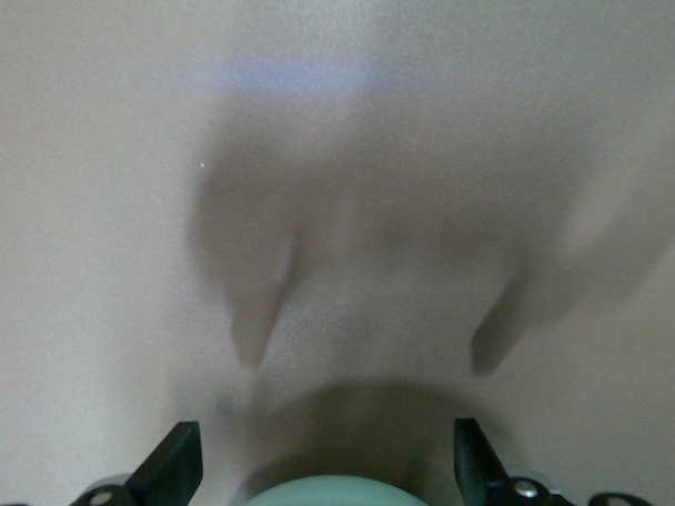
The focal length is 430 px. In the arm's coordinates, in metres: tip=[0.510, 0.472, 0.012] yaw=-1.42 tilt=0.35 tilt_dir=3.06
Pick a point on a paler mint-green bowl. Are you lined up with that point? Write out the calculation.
Paler mint-green bowl: at (324, 504)
Where the gripper would land: (332, 408)
Error right in the picture ≈ -0.001 m
Error up in the picture ≈ -0.021 m
Picture right, in the arm's axes = (cos(yaw), sin(yaw)) = (cos(-1.42), sin(-1.42)) = (0.150, -0.989)
Picture up, in the arm's axes = (-sin(yaw), cos(yaw)) = (0.989, 0.150)
Move = error right × picture right + error up × picture up = -0.001 × (0.150, -0.989) + (-0.021) × (0.989, 0.150) = (-0.021, -0.002) m
Goal = tip + move = (0.510, 0.472) + (-0.021, -0.002) = (0.489, 0.470) m
Distance to move = √((-0.021)² + (-0.002)²) = 0.021 m
Lined up (within 0.02 m)? 0.021 ≥ 0.02, so no
